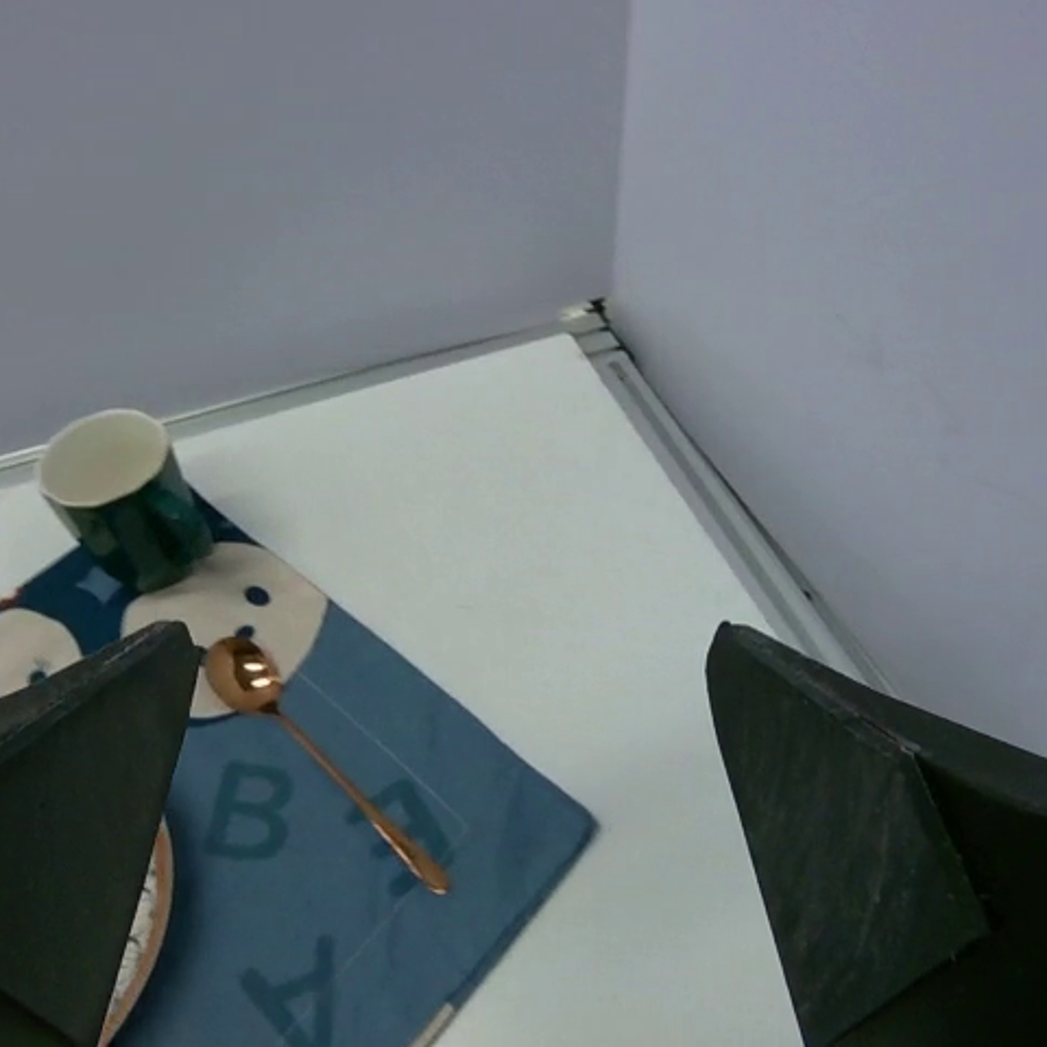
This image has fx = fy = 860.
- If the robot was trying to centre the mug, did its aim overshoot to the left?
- No
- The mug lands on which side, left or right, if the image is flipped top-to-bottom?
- Left
